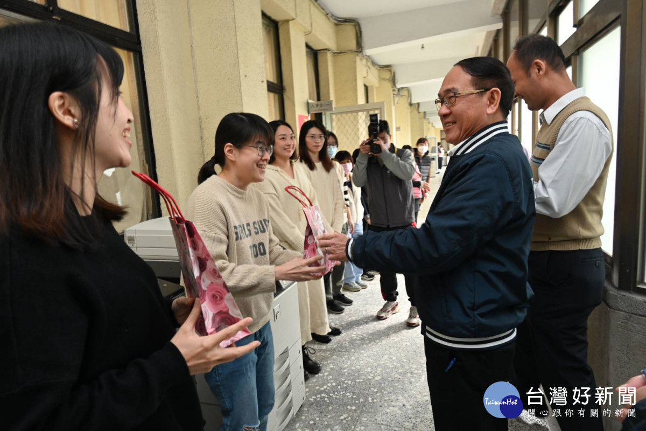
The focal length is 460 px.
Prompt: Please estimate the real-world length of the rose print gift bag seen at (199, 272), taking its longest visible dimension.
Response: about 0.47 m

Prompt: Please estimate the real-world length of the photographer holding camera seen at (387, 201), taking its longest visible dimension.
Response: about 1.48 m

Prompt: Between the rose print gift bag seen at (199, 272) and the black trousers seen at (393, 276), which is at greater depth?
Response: the black trousers

